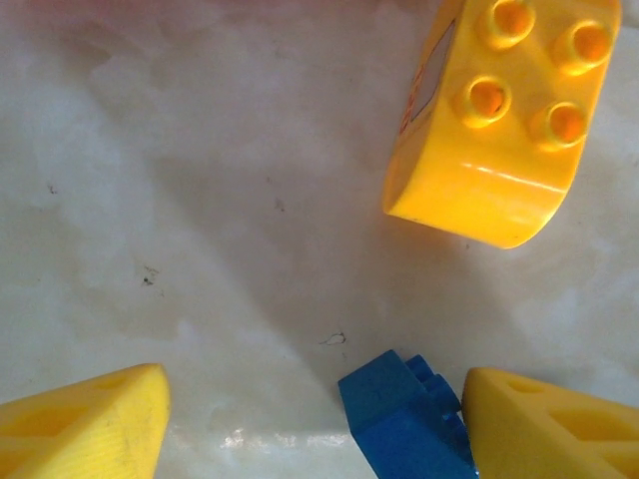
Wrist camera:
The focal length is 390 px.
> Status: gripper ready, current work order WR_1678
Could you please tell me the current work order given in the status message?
WR_1678
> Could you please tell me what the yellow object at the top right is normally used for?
It is a toy brick, normally used for building things by joining it to other bricks.
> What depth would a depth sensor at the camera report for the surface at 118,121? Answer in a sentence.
The camera is separated from the surface at 118,121 by 0.113 m.
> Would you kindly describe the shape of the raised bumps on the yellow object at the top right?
The raised bumps are round, like short cylinders.
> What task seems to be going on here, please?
Picking up toy bricks
